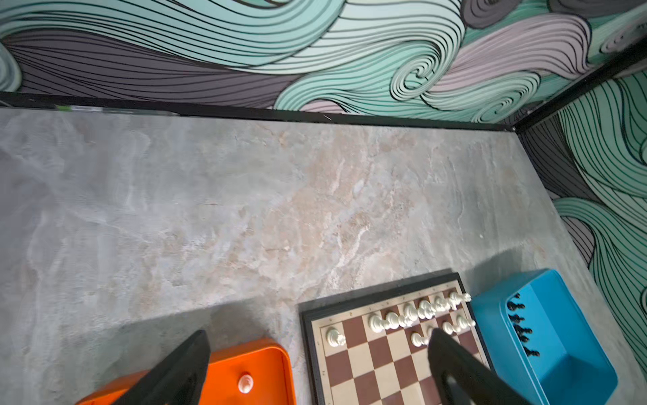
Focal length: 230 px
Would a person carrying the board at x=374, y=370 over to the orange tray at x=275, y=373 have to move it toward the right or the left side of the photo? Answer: left
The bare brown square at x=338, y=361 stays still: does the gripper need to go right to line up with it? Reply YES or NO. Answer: YES
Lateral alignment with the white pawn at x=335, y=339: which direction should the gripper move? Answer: right
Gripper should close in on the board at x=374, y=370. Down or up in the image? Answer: down
